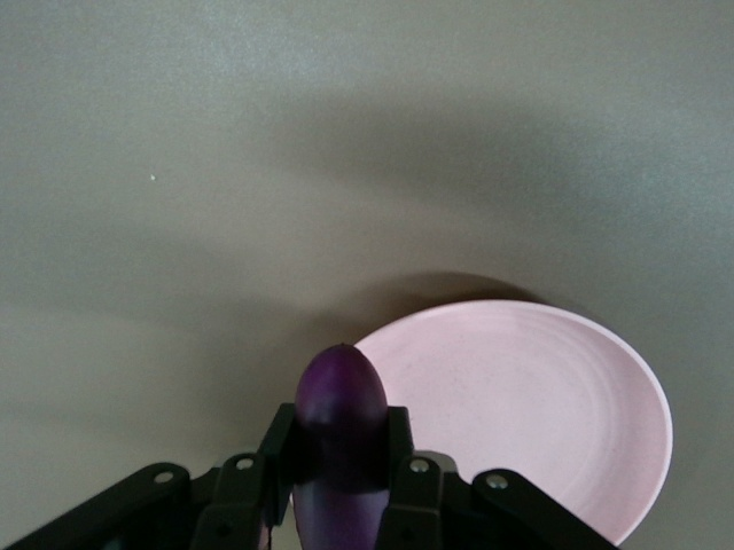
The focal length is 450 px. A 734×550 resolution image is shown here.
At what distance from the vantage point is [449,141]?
0.650 feet

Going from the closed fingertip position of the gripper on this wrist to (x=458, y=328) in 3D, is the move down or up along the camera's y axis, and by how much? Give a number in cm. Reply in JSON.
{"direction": "up", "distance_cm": 3.8}

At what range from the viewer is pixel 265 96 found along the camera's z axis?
191 mm

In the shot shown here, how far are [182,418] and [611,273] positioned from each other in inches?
9.56

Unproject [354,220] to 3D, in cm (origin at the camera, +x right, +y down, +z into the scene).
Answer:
(-0.7, -2.8, 21.0)

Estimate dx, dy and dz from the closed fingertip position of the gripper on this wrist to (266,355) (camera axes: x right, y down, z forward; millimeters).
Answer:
(-45, -22, 71)

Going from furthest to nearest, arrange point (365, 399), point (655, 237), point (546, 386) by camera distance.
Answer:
point (546, 386), point (655, 237), point (365, 399)

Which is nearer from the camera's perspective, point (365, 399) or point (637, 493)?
point (365, 399)

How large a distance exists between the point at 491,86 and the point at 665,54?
0.07m

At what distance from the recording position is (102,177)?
0.667 ft

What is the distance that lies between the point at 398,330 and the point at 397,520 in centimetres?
11.8

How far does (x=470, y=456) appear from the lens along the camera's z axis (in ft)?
0.83

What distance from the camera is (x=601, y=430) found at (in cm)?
24.1

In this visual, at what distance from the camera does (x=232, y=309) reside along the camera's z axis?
227 millimetres

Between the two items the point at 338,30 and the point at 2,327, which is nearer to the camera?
the point at 338,30

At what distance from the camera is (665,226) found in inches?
8.34

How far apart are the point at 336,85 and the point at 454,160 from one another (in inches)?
2.42

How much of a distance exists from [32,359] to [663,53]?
0.34m

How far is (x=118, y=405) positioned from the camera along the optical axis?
24.8 cm

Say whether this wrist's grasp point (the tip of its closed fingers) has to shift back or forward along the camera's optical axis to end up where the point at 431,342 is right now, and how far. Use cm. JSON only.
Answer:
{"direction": "forward", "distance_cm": 5.9}

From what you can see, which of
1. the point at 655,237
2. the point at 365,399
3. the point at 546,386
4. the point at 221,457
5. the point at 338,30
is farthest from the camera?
the point at 221,457

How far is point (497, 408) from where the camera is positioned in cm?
24.1

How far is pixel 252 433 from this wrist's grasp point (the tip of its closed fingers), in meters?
0.11

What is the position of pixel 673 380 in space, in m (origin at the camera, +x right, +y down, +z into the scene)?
(0.166, 0.056, 0.242)

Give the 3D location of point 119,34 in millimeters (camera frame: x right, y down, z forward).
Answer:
(-104, -102, 183)

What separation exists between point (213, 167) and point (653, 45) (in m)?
0.20

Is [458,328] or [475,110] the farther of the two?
[458,328]
